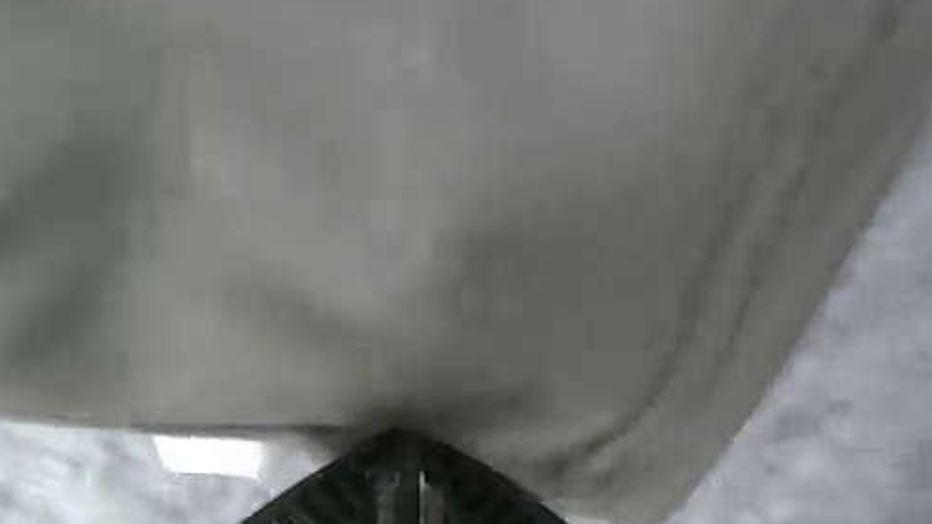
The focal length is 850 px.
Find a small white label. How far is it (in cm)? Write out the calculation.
Location: (208, 457)
Edges: (156, 453), (266, 459)
Apparent size = √((266 - 156)² + (459 - 453)²) = 110 px
Real size ≈ 2.1 cm
Depth = focal length · real size / apparent size = 850 · 2.1 / 110 = 16.2 cm
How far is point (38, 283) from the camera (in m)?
0.131
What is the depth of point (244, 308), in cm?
13.3
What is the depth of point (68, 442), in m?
0.154
